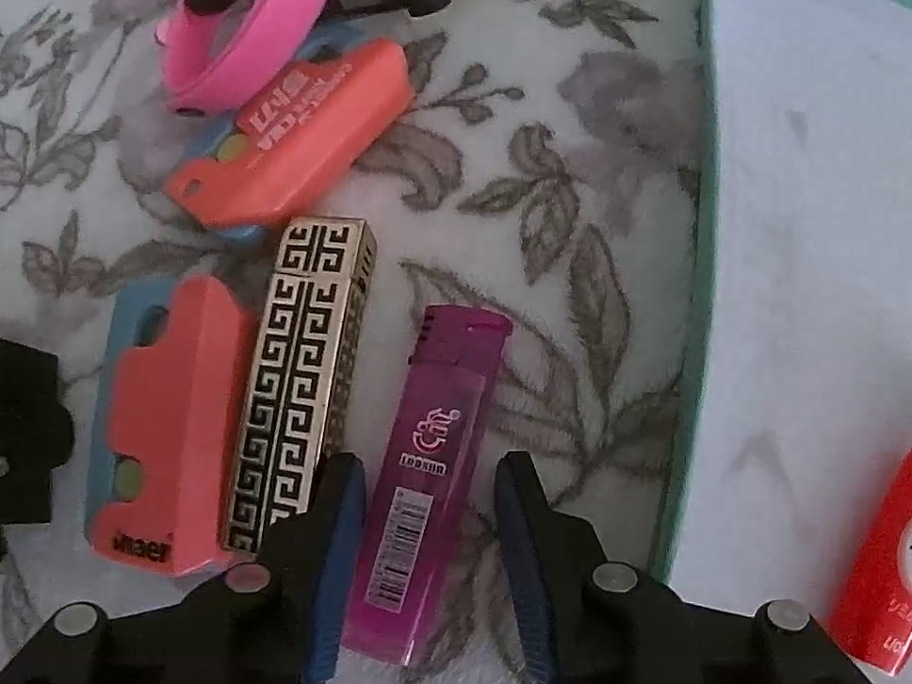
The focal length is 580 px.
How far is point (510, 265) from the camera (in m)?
0.141
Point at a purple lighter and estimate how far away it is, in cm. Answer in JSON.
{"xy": [431, 483], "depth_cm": 11.8}
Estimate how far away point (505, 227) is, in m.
0.144
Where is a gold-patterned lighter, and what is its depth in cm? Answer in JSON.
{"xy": [303, 399], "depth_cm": 12.3}
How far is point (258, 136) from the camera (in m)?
0.139
